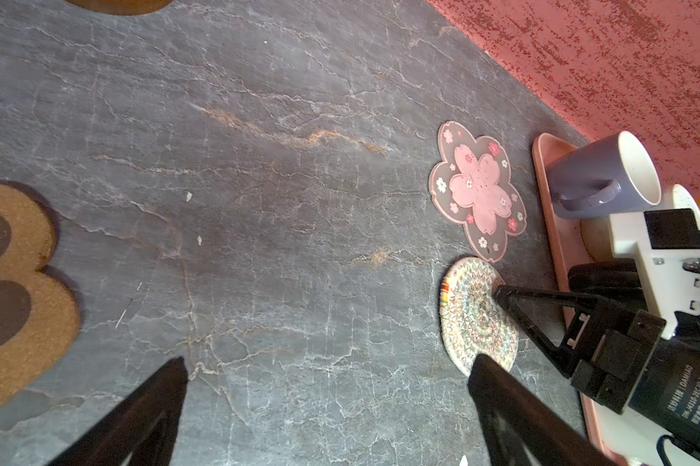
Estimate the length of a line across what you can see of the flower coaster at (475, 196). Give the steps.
Physical size ≈ 14.5 cm
Edges: (437, 139), (518, 234)
Size in the image = √((518 − 437)² + (234 − 139)²) = 125 px
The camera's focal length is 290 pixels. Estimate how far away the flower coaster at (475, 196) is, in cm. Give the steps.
Distance from the camera = focal length × physical size / size in the image = 290 × 14.5 / 125 = 33.6 cm
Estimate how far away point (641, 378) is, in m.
0.196
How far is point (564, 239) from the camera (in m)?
0.382
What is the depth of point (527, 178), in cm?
38.8
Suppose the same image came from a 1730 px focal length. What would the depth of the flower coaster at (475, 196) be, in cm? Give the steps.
Distance from the camera = focal length × physical size / size in the image = 1730 × 14.5 / 125 = 200.7 cm
